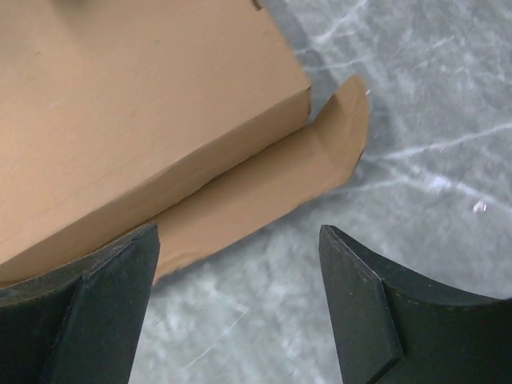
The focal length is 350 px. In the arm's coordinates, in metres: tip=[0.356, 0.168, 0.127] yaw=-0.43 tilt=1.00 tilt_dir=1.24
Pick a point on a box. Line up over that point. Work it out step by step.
Box: at (90, 104)
Where the gripper would land: (269, 233)
Error right in the picture ≈ -0.111 m
Error up in the picture ≈ 0.084 m
Picture right, in the arm's axes = (cos(yaw), sin(yaw)) = (cos(-0.43), sin(-0.43)) = (0.909, -0.417)
Picture up, in the arm's axes = (-sin(yaw), cos(yaw)) = (0.417, 0.909)
Move = error right · picture right + error up · picture up = -0.111 · (0.909, -0.417) + 0.084 · (0.417, 0.909) = (-0.066, 0.123) m
New position = tip + move = (0.356, 0.168) + (-0.066, 0.123) = (0.290, 0.291) m
Length of the move = √((-0.066)² + 0.123²) = 0.140 m
Lined up to begin with (within 0.02 m)? 0.140 ≥ 0.02, so no
